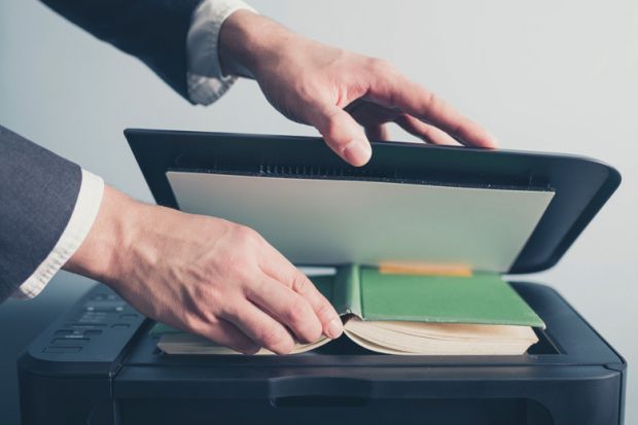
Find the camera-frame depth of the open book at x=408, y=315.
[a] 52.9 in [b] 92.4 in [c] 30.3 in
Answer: [c] 30.3 in
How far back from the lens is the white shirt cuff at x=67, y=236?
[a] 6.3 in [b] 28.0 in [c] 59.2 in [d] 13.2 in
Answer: [b] 28.0 in
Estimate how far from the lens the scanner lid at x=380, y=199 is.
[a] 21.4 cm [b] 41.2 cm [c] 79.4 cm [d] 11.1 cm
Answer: [c] 79.4 cm
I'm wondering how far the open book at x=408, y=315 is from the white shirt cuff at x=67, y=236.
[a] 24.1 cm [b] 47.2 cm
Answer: [a] 24.1 cm
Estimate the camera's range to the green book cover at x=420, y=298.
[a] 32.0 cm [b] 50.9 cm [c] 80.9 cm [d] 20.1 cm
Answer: [c] 80.9 cm
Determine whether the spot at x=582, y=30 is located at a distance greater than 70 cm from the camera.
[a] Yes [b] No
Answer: [a] Yes
